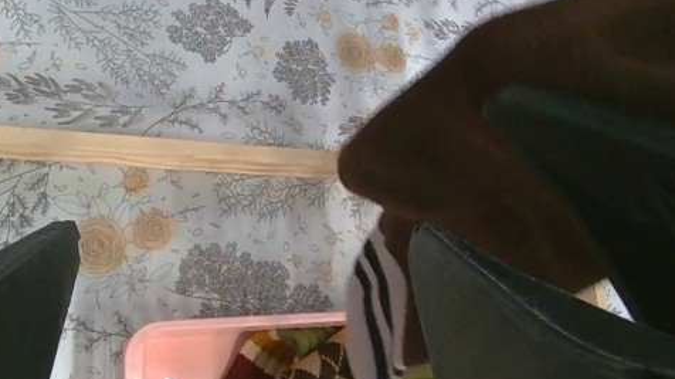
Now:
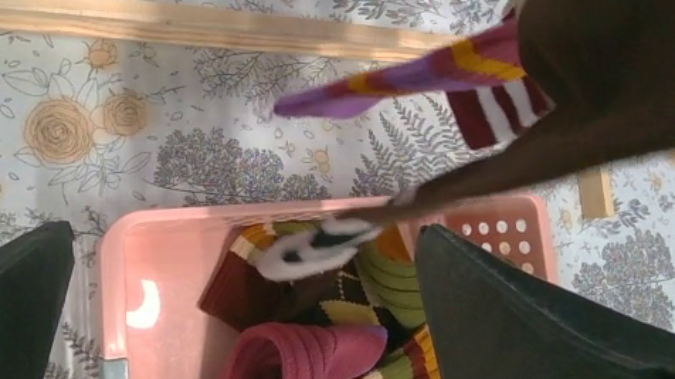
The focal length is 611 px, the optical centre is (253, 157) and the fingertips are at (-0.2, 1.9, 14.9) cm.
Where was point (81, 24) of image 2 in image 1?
[118, 156]
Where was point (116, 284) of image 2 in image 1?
out of view
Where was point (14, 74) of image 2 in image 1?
[62, 197]
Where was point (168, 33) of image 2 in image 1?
[190, 162]
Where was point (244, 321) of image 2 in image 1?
out of view
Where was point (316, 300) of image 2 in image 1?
out of view
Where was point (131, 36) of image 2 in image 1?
[159, 165]
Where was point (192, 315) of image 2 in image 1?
out of view
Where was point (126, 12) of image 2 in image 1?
[156, 149]
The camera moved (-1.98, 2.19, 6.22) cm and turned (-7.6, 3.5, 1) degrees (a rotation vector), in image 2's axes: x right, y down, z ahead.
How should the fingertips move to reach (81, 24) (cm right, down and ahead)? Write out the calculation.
Same point in image 1: (118, 156)
Lens distortion: small
Corrected for the turn = (118, 156) rotated by (7.6, -3.5, -1) degrees = (76, 77)
Parallax in y = 77 − 24 = 53 px
Pixels from centre = 77 − 157 = -80 px
Depth = (focal length × move down − pixels from centre × move ahead) / parallax = (611 × 2.19 − (-80) × 6.22) / 53 = (1338.09 − (-497.6)) / 53 = 1835.69 / 53 = 34.6 cm
Right of the camera = (x − centre x) × depth / focal length = (81 − 253) × 34.6 / 611 = -9.7 cm
Down from the camera = (y − centre y) × depth / focal length = (24 − 157) × 34.6 / 611 = -7.5 cm
Offset = (right, down, depth) − fingertips = (-9.7, -7.5, 34.6) − (-0.2, 1.9, 14.9) = (-9.5, -9.4, 19.7) cm
Between the fingers? no
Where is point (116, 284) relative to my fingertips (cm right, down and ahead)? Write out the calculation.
Same point in image 1: out of view, so can't triangulate
Depth by eye ≈ 27.4 cm
Right of the camera = (x − centre x) × depth / focal length = (116 − 253) × 27.4 / 611 = -6.1 cm
Down from the camera = (y − centre y) × depth / focal length = (284 − 157) × 27.4 / 611 = 5.7 cm
Offset = (right, down, depth) − fingertips = (-6.1, 5.7, 27.4) − (-0.2, 1.9, 14.9) = (-5.9, 3.8, 12.5) cm
Between the fingers? no
